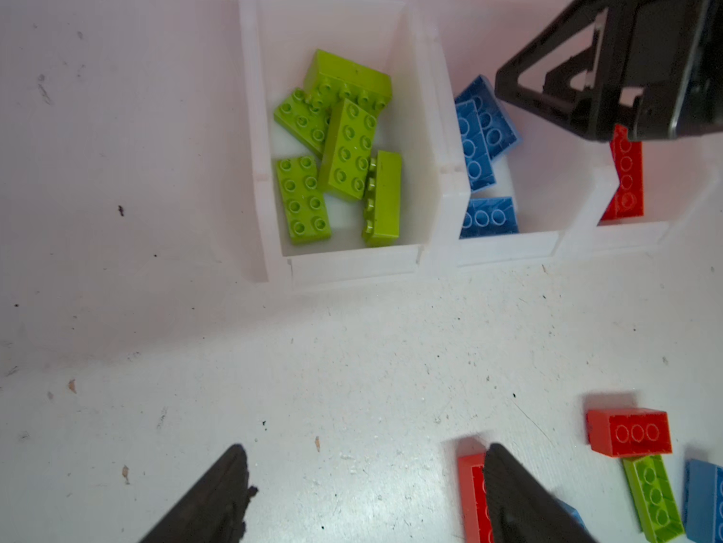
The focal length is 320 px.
**Is the small red studded plastic brick at (x=623, y=432) further left than the gripper is?
Options: Yes | No**
No

**Is the target, the lime green lego at (x=645, y=471), left or right of where the fingers are?
Options: right | left**
right

**Moving forward 50 cm along where it's aimed, does the hand stay short of the small blue brick at (x=502, y=136)?
Options: Yes | No**
No

**Estimate the vertical offset, in the gripper frame, from the end-effector axis to the lime green lego at (x=645, y=471).
Options: up 17.7 cm | down 17.7 cm**
down 17.7 cm

